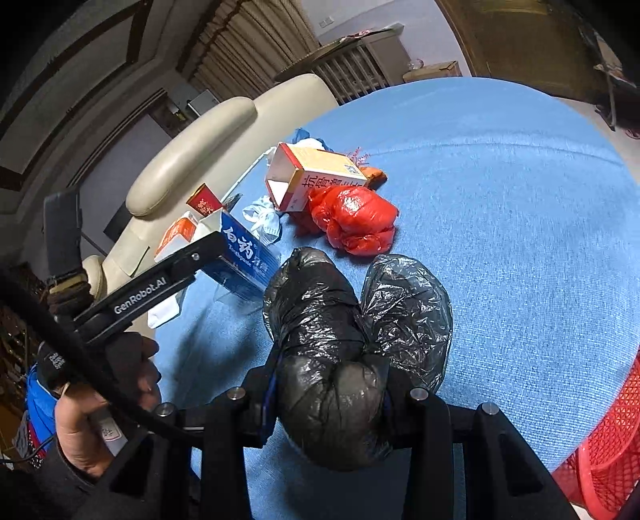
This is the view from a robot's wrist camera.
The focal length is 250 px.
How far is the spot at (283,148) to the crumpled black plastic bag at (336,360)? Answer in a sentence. Measured point to point, the spot at (283,148) and the crumpled black plastic bag at (336,360) are 19.4 centimeters apart.
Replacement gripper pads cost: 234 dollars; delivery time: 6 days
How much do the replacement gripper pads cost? The replacement gripper pads cost 234 dollars.
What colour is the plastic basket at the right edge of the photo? Red.
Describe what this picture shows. A hand-held gripper is holding a bunched black plastic bag over a round table with a blue cover, with boxes, a red plastic bag and other clutter on the far side and a cream chair behind.
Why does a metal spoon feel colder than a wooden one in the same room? Metal conducts heat away from your hand faster than wood does.
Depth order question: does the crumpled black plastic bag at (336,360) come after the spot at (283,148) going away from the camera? no
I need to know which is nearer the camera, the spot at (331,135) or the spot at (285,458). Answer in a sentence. Between the spot at (331,135) and the spot at (285,458), the lens is nearest to the spot at (285,458).
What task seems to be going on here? Someone seems to be using a gripper to pick up or move a black plastic bag on a table.
